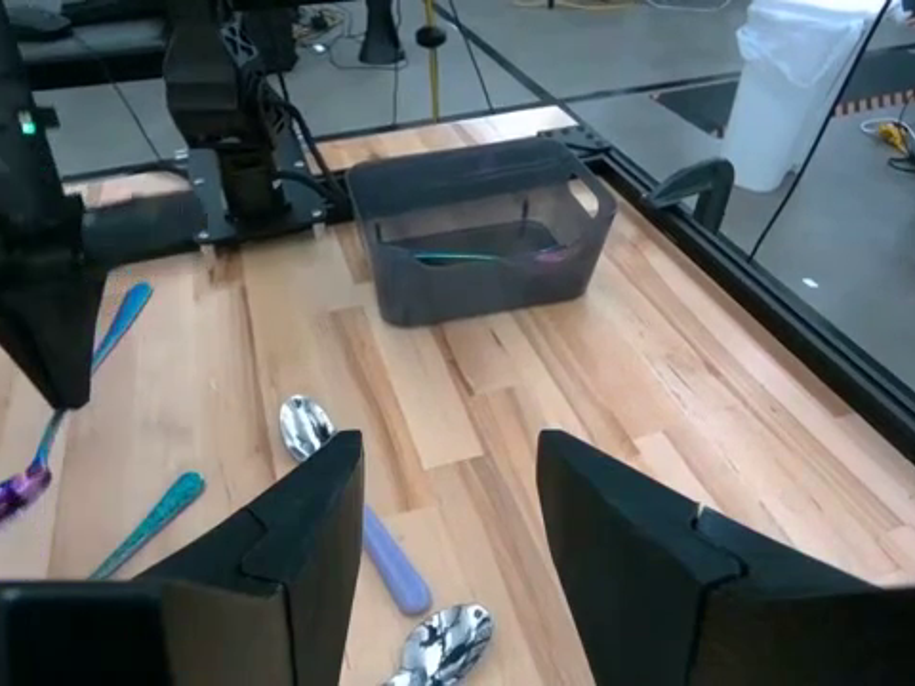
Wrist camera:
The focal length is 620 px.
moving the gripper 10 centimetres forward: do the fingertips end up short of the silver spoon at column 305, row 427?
Yes
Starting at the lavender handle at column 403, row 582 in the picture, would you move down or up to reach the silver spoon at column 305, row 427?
up
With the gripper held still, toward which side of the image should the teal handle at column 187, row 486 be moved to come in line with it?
right
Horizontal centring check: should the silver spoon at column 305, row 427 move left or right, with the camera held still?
right
